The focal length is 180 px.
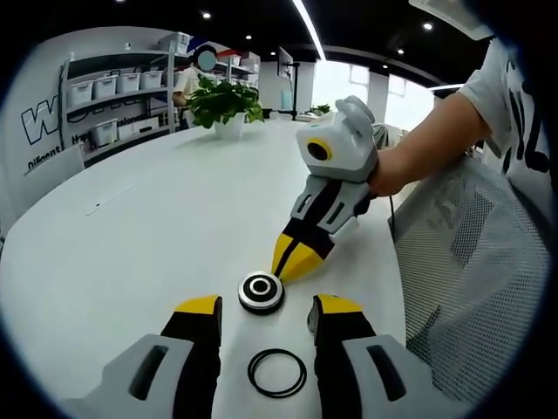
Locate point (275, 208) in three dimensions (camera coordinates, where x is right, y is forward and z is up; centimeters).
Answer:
(-0.2, 31.2, 0.7)

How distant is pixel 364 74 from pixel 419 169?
18.976ft

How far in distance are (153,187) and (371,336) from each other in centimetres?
46.0

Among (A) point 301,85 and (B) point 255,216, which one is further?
(A) point 301,85

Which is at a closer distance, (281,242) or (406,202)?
(281,242)

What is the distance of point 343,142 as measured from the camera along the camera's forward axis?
151mm

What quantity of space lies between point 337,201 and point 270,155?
43.4 centimetres

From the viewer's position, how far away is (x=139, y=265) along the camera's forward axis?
7.09 inches

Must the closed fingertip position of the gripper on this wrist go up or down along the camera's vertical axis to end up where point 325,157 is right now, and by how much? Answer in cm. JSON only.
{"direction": "up", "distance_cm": 11.3}

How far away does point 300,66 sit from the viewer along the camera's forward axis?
13.684ft

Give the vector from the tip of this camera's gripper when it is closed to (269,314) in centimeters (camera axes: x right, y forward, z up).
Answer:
(-0.9, 4.0, -3.8)

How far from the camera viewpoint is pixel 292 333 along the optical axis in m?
0.140

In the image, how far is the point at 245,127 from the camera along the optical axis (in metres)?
1.151

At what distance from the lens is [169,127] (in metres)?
1.910

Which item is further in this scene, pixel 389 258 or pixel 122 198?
pixel 122 198

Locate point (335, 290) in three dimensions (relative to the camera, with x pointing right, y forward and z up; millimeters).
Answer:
(65, 182, -85)

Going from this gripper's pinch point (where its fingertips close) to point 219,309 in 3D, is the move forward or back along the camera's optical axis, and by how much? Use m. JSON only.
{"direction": "back", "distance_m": 0.023}

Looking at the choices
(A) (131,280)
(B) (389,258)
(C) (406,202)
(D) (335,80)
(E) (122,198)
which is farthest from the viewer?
(D) (335,80)

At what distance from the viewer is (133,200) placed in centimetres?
30.7

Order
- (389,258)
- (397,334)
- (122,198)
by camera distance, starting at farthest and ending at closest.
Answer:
(122,198), (389,258), (397,334)

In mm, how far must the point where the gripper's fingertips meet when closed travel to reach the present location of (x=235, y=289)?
79

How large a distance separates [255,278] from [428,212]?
0.961 feet

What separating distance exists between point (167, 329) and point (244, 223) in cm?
21.1

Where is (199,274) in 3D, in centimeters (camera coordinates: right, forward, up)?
(-8.7, 18.7, -7.0)

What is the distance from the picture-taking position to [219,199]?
12.86 inches

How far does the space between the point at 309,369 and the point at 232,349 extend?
0.068 m

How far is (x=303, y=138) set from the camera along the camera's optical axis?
0.559 feet
